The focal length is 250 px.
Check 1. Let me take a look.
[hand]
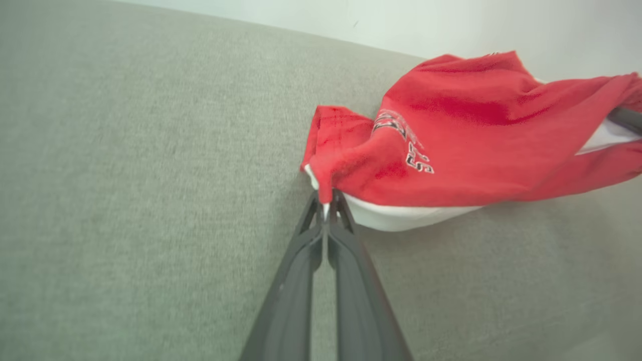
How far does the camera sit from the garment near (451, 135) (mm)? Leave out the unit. 205
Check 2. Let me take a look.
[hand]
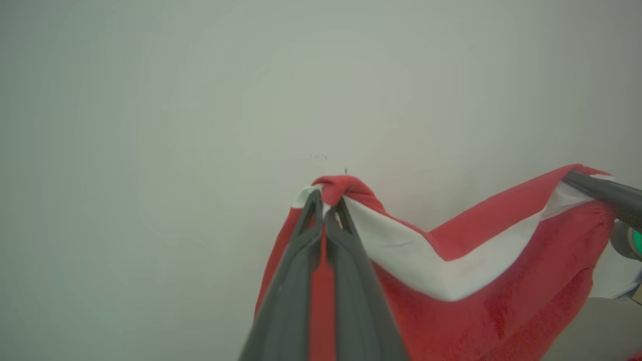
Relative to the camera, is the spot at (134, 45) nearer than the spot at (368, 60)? Yes.
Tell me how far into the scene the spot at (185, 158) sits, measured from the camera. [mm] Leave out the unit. 248
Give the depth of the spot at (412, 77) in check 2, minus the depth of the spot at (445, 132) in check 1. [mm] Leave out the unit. 187
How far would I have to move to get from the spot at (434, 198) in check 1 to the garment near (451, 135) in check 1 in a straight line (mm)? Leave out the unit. 95
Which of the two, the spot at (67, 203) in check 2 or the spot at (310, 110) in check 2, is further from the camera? spot at (310, 110) in check 2
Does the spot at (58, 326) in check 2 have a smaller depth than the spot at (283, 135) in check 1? No.
